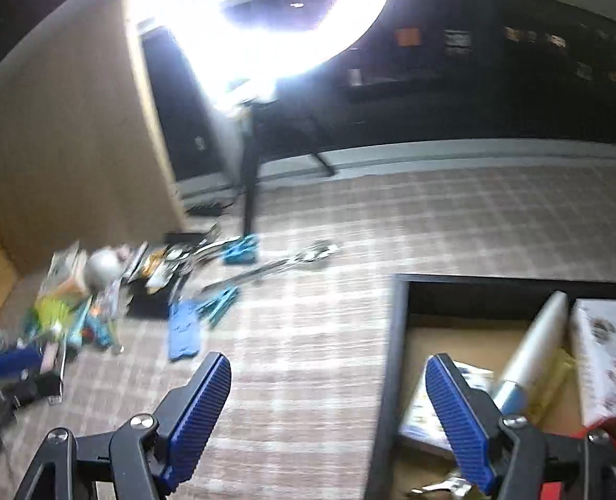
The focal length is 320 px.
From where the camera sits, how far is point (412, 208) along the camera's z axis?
421mm

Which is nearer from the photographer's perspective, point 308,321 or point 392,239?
point 308,321

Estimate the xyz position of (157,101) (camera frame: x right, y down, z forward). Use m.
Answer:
(-0.252, -0.251, 0.458)

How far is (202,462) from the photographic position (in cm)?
22.8

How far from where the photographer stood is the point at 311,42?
0.951ft

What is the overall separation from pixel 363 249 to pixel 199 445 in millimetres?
326

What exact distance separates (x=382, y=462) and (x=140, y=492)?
172mm

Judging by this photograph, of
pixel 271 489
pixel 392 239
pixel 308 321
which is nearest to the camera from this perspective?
pixel 271 489

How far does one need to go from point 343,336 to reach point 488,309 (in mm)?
143

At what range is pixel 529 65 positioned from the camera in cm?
39.0

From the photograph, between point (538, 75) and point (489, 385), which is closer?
point (489, 385)

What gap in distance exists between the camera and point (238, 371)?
29.4 centimetres

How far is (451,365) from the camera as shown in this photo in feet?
0.32

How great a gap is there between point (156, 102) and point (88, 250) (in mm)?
289

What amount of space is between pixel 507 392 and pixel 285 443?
7.08 inches

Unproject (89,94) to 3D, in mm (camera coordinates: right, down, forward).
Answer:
(-328, -237, 360)

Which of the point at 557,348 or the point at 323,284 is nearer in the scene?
the point at 557,348

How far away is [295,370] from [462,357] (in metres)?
0.15

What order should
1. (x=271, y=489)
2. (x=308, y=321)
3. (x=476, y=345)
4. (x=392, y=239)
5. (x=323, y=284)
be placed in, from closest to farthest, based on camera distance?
(x=271, y=489), (x=476, y=345), (x=308, y=321), (x=323, y=284), (x=392, y=239)

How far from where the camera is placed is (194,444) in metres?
0.07

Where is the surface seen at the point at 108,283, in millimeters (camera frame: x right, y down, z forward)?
(-298, 45, 413)

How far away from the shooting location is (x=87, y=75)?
0.34 meters

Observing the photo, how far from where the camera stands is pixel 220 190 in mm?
562
